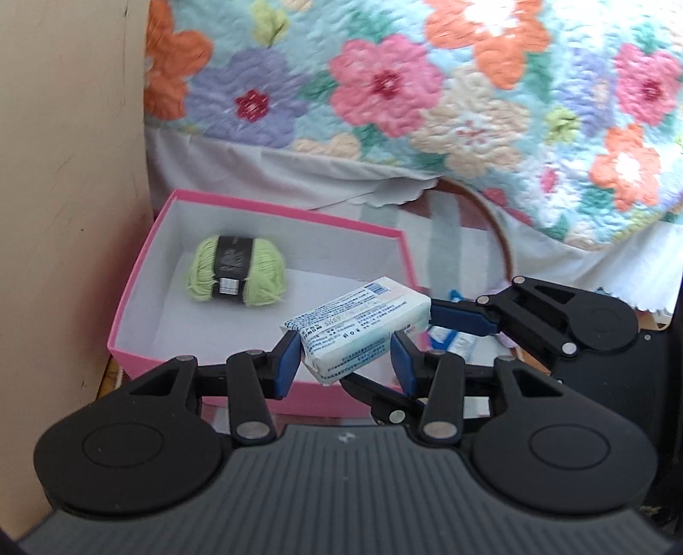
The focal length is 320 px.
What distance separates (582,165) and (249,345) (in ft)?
1.760

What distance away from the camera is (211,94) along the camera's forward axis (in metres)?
0.318

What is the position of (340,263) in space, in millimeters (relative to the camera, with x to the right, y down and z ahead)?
(-6, -1, 433)

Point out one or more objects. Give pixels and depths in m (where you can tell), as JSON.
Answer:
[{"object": "pink box", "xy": [128, 299], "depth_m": 0.233}, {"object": "beige panel", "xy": [64, 170]}, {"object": "dark band", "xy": [235, 273]}, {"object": "floral quilt", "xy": [427, 85], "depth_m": 0.361}]

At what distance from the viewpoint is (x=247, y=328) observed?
0.360m

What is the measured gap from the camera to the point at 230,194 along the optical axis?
0.436 metres

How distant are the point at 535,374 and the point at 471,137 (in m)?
0.386

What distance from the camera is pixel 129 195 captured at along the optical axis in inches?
10.82

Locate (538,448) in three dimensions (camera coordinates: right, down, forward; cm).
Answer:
(3.9, 3.7, 4.8)

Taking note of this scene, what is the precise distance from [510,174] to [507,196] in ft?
0.144

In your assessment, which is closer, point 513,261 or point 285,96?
point 285,96

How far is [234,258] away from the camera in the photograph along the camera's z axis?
0.336 meters

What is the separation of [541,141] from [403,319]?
1.283 feet

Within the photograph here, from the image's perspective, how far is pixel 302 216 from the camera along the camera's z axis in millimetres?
366

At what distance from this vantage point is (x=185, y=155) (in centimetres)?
36.4

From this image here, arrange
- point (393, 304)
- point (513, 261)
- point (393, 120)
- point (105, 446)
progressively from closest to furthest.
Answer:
point (105, 446)
point (393, 304)
point (393, 120)
point (513, 261)

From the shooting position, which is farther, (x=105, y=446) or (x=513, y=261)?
(x=513, y=261)

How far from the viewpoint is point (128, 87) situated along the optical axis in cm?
20.3
